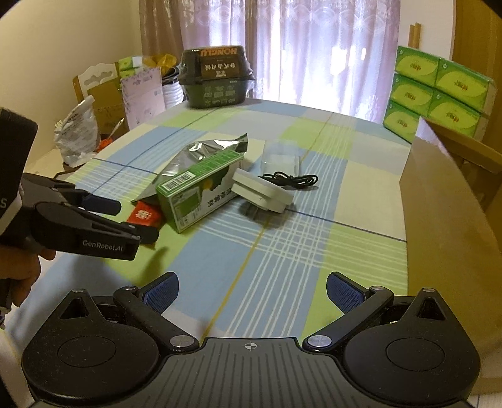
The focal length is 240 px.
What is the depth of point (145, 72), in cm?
103.1
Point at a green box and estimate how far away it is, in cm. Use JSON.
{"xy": [201, 188], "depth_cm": 26.2}
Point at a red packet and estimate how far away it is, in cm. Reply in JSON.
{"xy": [144, 215], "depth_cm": 26.2}
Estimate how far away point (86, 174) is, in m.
0.376
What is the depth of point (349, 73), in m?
1.134
